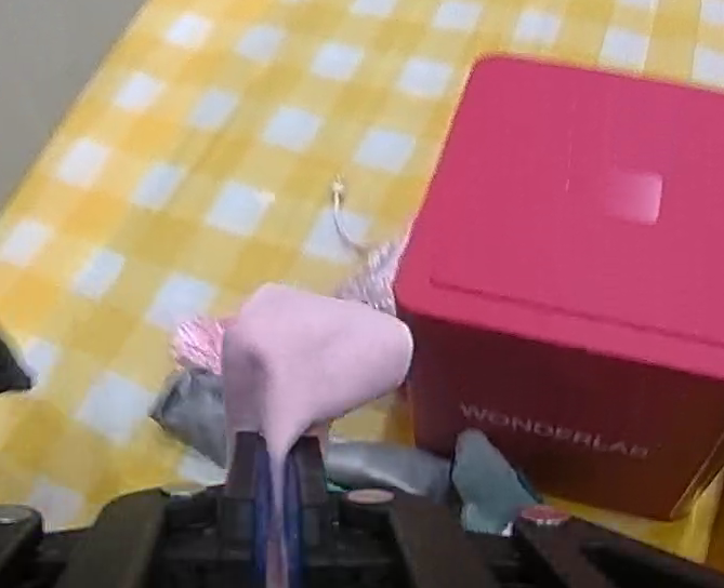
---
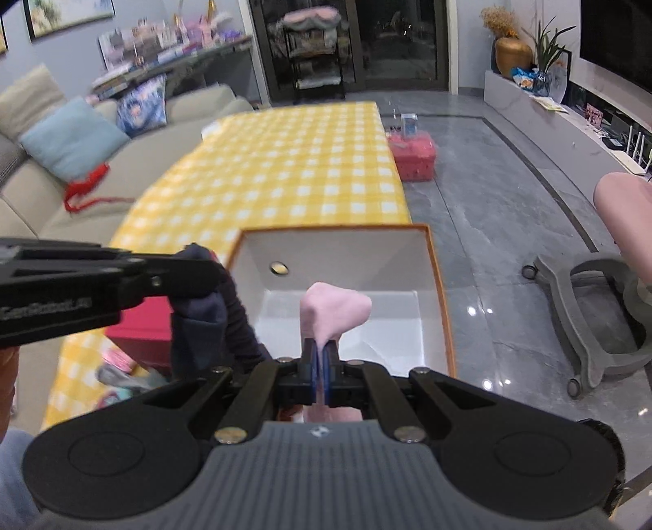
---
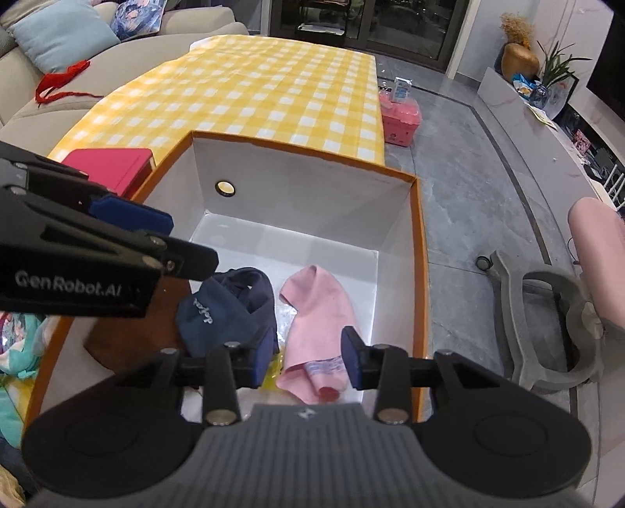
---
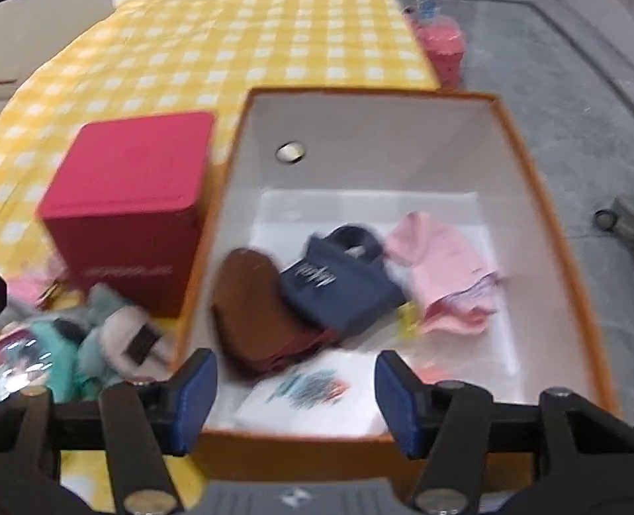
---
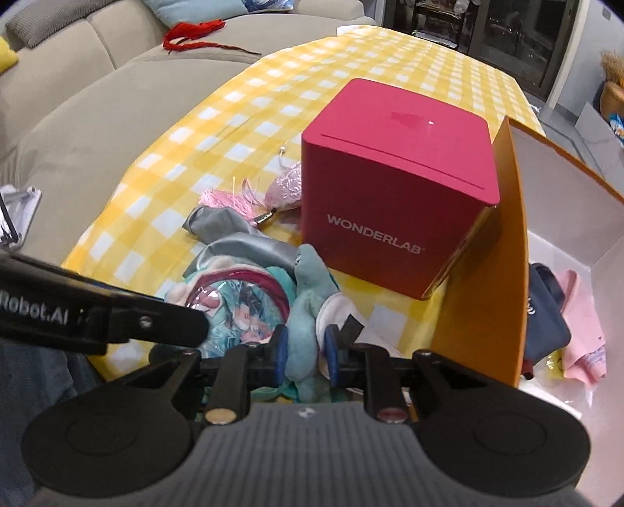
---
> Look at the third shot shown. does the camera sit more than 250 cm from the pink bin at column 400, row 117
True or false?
false
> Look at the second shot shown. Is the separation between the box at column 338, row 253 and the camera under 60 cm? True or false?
true
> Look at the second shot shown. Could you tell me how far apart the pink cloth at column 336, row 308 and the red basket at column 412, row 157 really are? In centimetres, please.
118.0
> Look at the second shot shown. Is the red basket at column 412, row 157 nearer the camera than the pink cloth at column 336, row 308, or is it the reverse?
pink cloth
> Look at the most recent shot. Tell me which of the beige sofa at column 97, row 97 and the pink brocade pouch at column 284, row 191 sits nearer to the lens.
pink brocade pouch
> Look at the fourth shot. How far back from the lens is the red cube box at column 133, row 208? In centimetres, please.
29.0
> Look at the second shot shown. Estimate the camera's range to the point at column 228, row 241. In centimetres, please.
50.5
